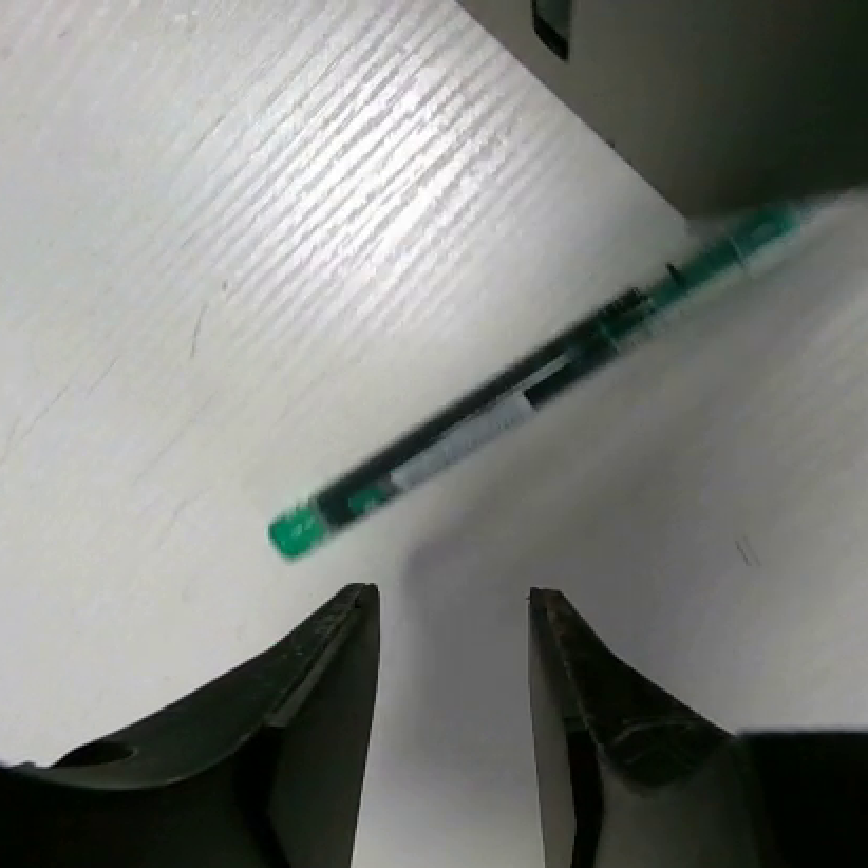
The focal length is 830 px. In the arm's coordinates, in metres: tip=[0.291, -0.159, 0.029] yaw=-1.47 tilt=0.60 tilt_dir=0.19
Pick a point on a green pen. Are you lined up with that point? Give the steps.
Green pen: pixel (592, 343)
Going straight down, the gripper lands at: (462, 562)
Error right in the picture ~ 0.026 m
Error up in the picture ~ 0.045 m
Picture right, in the arm's axes = (cos(yaw), sin(yaw)) = (cos(-1.47), sin(-1.47)) = (0.101, -0.995)
Picture up, in the arm's axes = (-sin(yaw), cos(yaw)) = (0.995, 0.101)
Move = error right * picture right + error up * picture up = 0.026 * (0.101, -0.995) + 0.045 * (0.995, 0.101) = (0.047, -0.021) m
Goal = tip + move = (0.291, -0.159) + (0.047, -0.021) = (0.338, -0.180) m
Length of the move = sqrt(0.047**2 + (-0.021)**2) = 0.051 m
Lined up (within 0.02 m)? 0.051 >= 0.02, so no
